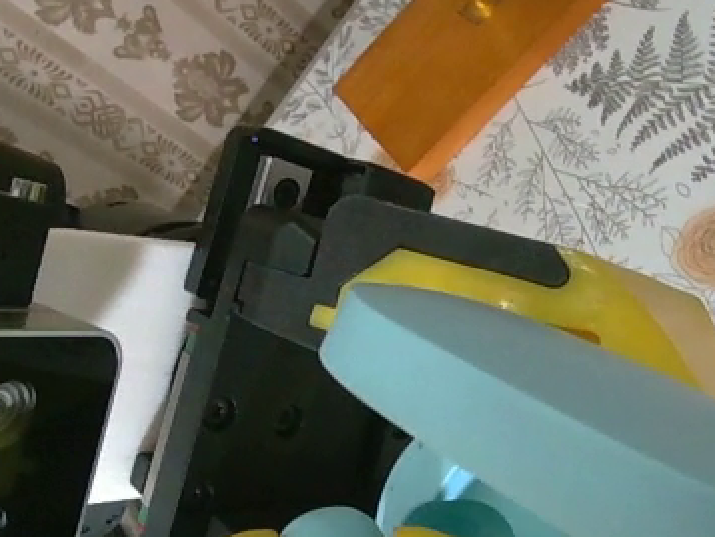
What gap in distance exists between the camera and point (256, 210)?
0.440ft

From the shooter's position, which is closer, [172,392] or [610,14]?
[172,392]

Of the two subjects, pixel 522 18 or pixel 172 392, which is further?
pixel 522 18

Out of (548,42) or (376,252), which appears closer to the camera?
(376,252)

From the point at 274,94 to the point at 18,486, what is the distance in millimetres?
625

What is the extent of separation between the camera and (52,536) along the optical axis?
11.1 centimetres

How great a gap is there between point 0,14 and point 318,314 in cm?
53.4

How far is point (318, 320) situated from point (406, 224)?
0.80 inches

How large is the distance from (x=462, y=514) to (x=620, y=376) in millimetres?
42

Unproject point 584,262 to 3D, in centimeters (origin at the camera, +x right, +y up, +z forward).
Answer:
(3.0, 0.1, 10.5)

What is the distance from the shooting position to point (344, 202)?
12.1 cm

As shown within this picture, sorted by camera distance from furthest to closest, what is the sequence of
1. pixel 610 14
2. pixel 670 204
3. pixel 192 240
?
pixel 610 14 → pixel 670 204 → pixel 192 240

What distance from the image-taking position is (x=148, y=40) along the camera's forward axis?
2.031 feet

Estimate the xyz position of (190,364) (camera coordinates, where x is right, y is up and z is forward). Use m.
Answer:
(-0.030, -0.017, 0.139)

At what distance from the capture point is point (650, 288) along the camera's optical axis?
10.5 centimetres

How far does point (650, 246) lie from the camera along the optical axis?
377 mm

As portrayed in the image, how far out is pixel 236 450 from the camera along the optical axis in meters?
0.142

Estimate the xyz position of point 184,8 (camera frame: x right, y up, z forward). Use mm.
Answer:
(-139, 208, 622)

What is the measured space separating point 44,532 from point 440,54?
0.437 metres

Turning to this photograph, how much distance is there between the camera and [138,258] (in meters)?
0.142

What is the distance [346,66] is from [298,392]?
0.470 m

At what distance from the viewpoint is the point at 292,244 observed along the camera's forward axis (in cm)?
12.5

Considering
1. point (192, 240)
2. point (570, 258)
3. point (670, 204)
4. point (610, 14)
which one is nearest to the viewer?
point (570, 258)
